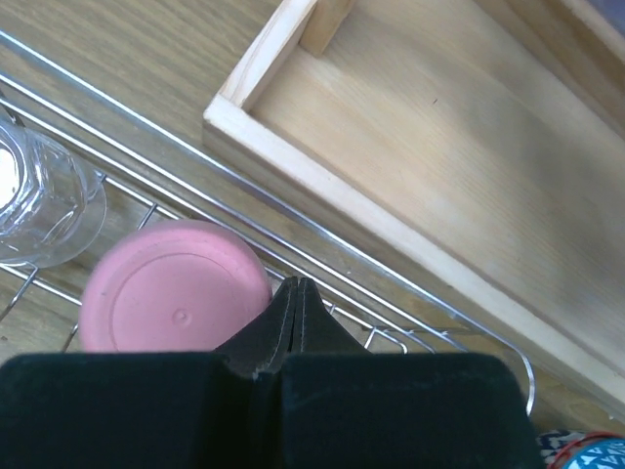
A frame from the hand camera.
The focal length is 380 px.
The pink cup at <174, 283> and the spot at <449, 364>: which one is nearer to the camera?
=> the spot at <449, 364>
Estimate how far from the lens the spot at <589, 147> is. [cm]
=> 33.1 cm
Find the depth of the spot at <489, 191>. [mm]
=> 299 mm
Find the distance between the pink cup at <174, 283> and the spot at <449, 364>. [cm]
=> 9.3 cm
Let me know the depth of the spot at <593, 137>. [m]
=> 0.333 m
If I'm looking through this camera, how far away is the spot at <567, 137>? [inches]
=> 12.8 in
